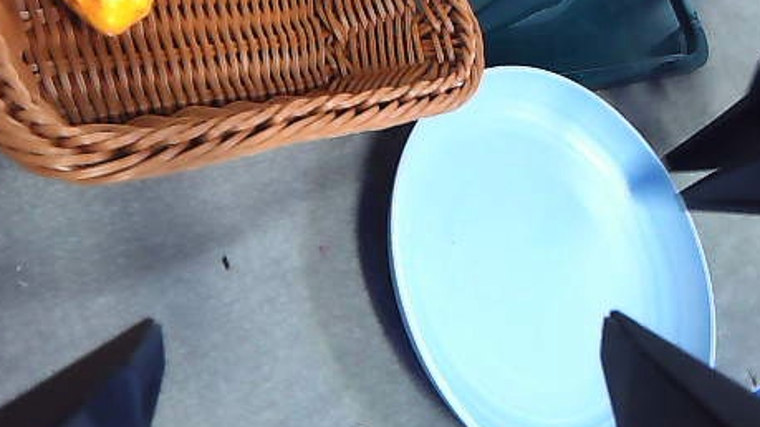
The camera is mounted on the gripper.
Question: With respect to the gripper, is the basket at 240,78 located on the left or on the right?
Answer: Left

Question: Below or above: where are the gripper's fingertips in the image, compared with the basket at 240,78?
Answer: Below

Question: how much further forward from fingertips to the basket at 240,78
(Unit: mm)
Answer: 200 millimetres

